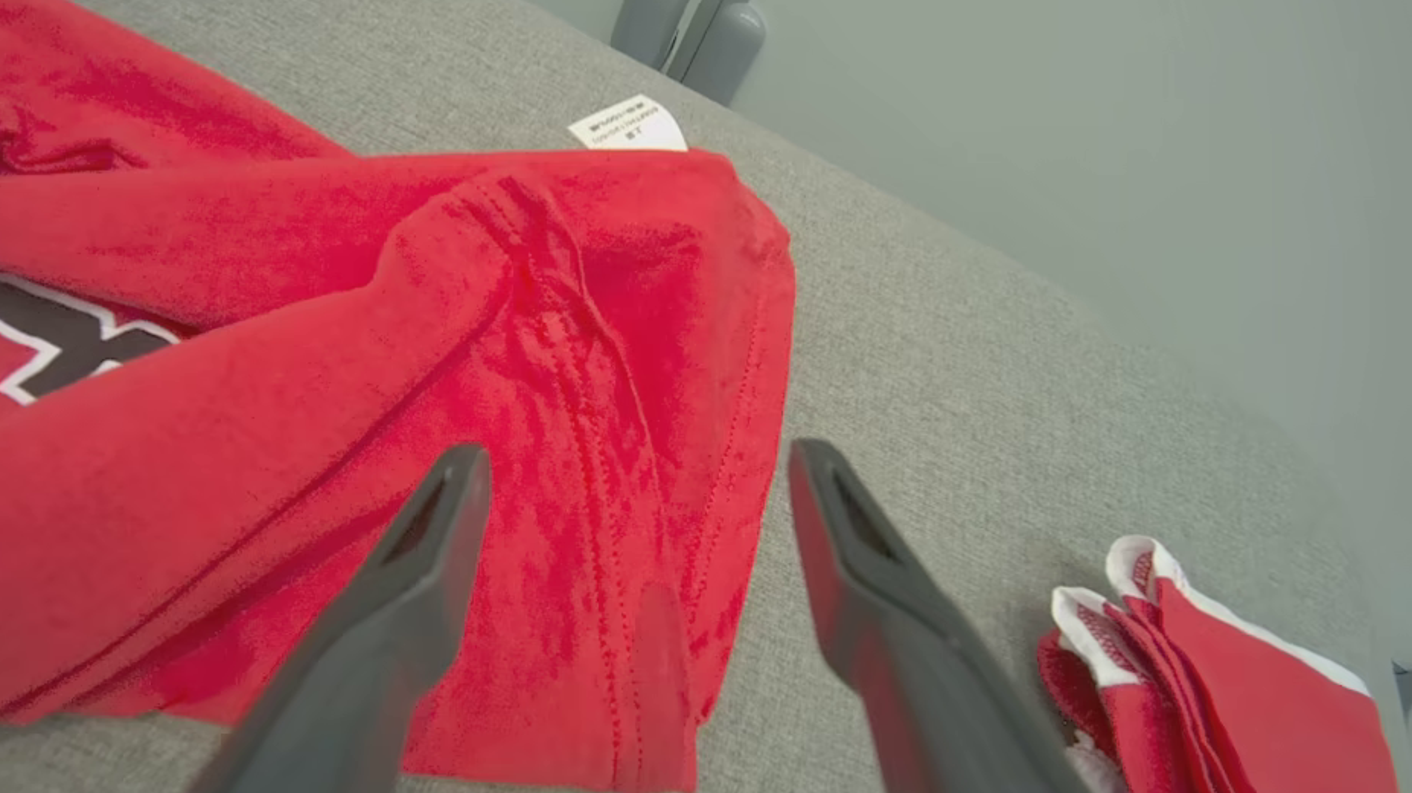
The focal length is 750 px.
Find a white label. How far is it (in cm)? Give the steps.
Position in the image: (634, 125)
Opposite edges: (578, 121), (675, 122)
Size in the image = sqrt((675 - 578)^2 + (122 - 121)^2) = 97 px
Physical size ≈ 2.8 cm
Depth = focal length * physical size / size in the image = 750 * 2.8 / 97 = 21.6 cm
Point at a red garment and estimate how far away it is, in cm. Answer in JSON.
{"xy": [93, 554], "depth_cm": 12.4}
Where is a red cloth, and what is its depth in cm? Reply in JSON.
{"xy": [1229, 719], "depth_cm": 19.3}
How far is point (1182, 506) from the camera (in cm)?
29.7
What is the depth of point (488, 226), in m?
0.17
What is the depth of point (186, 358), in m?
0.14
